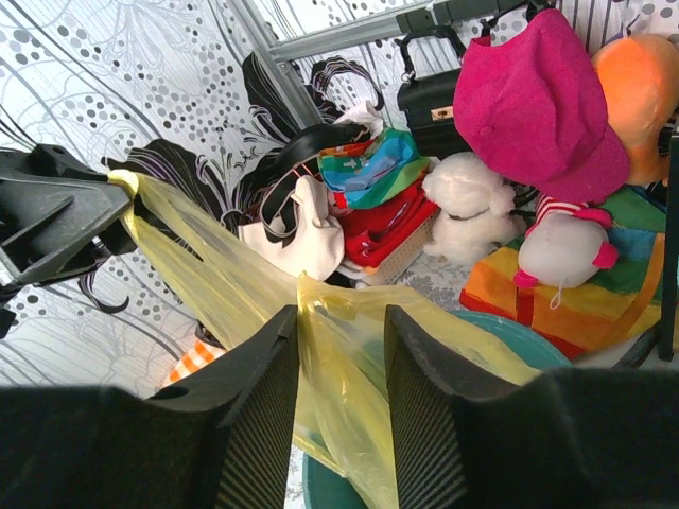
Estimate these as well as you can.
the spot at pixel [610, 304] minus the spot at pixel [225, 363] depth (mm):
468
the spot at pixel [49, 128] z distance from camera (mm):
671
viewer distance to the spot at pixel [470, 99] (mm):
506
